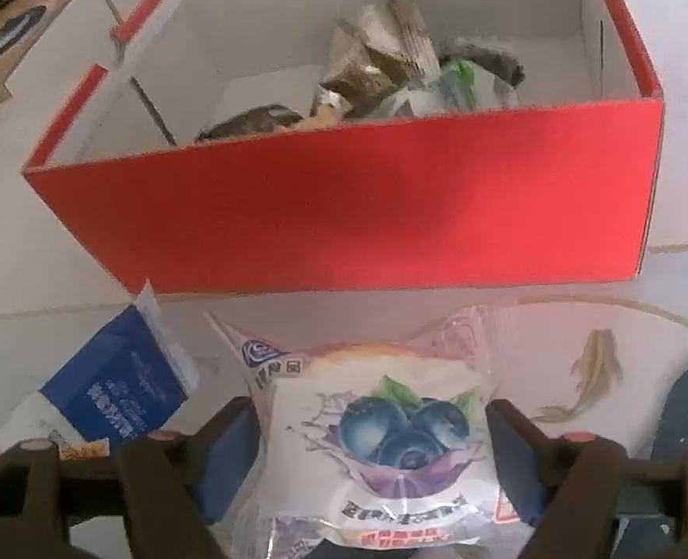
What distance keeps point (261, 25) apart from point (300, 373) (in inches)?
13.17

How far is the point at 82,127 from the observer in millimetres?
287

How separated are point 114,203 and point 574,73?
28.0cm

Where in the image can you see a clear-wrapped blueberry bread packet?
(395, 444)

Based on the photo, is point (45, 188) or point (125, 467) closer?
point (125, 467)

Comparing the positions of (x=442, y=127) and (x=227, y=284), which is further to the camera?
(x=227, y=284)

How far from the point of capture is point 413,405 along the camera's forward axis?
0.13m

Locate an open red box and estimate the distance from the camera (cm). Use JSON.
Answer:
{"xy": [356, 209], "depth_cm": 23.2}

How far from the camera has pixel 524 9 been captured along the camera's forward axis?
0.34 m

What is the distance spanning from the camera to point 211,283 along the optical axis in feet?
1.01

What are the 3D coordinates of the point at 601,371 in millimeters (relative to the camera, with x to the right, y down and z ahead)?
(109, 40, 229)

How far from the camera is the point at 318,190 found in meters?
0.23

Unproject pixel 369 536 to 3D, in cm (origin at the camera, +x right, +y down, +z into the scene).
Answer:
(0.5, 5.7, 12.1)

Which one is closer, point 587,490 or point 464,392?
point 587,490

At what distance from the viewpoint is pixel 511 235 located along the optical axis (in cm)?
23.3

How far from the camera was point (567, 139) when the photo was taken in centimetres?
18.1

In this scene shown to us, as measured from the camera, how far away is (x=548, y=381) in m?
0.23

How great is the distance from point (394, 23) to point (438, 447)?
280 millimetres

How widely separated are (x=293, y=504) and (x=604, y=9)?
0.24 metres
